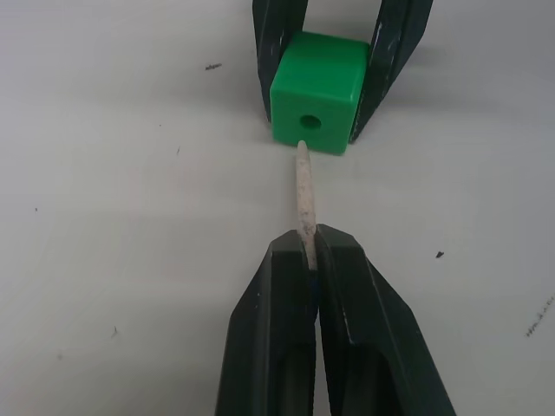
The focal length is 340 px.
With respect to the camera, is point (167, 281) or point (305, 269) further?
point (167, 281)

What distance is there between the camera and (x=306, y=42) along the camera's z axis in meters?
0.116

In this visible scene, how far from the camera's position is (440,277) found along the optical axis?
4.10 inches

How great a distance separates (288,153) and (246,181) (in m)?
0.019

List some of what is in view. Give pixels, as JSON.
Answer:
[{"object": "lace", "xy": [303, 195]}]

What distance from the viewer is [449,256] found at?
0.351ft

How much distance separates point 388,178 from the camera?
0.120m

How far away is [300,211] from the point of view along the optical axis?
0.109 meters

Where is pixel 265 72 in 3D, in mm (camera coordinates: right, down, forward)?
(-4, -47, 119)

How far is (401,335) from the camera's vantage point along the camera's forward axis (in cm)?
6.1

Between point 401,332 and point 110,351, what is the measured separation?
3.27 inches

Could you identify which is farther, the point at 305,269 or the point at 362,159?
the point at 362,159

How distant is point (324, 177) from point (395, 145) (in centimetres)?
3.0

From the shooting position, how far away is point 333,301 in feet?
0.218

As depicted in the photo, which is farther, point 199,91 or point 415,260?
point 199,91

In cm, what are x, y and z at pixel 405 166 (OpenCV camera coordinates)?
(4.6, -1.4, 12.2)

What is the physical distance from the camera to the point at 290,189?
119 millimetres

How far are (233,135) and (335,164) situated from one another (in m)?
0.040
